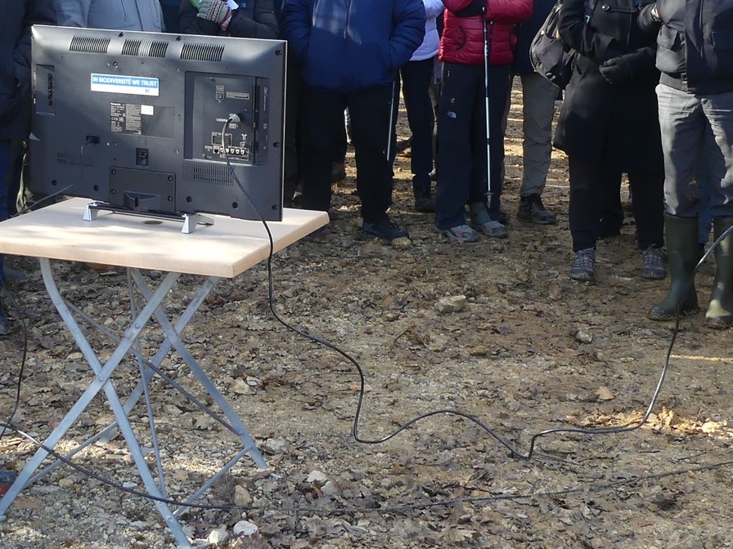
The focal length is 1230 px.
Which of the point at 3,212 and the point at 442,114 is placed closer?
the point at 3,212

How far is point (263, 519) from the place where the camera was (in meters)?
4.14

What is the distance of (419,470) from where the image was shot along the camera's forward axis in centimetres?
456

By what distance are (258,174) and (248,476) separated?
118 centimetres

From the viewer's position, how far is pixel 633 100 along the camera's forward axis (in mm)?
6690

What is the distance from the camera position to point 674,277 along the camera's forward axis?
6.23 m

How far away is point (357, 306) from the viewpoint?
6408mm

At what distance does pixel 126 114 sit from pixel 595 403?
7.99 ft

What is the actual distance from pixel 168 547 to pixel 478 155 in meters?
4.27

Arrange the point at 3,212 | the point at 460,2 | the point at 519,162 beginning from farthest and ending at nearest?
1. the point at 519,162
2. the point at 460,2
3. the point at 3,212

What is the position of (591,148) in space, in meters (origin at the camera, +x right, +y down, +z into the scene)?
(1.22, -0.69, 6.72)

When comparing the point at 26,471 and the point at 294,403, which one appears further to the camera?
the point at 294,403

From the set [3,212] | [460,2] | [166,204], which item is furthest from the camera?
[460,2]

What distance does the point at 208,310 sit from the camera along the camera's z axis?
6257mm

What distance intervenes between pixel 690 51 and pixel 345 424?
8.20 ft

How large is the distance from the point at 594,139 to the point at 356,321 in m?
1.69

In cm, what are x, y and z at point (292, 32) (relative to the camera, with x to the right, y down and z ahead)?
(-43, -142, 712)

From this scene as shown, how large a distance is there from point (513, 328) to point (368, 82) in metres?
1.81

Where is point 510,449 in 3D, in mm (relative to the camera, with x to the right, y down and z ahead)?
(545, 661, 4777)

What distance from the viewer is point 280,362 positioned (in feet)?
18.5

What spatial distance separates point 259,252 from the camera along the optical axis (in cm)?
388

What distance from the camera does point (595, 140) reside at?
6709 mm

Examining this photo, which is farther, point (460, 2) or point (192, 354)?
point (460, 2)
